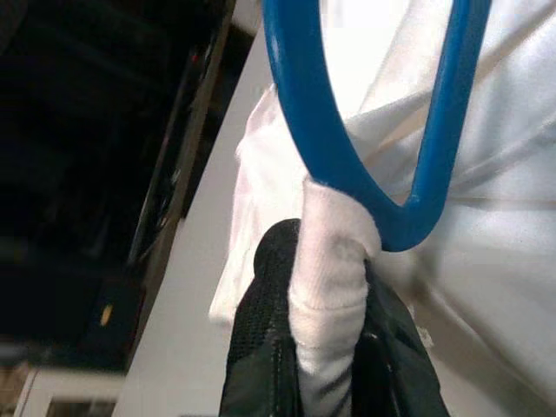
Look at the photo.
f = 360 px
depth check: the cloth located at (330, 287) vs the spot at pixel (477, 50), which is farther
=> The spot at pixel (477, 50).
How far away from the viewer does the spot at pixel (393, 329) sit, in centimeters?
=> Roughly 6.3 cm.
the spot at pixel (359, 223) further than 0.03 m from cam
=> Yes.
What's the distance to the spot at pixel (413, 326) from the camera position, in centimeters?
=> Roughly 6.9 cm.
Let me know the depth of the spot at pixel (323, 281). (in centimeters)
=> Roughly 5.7 cm.
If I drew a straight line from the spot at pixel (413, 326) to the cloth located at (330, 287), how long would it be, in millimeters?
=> Roughly 24 mm.
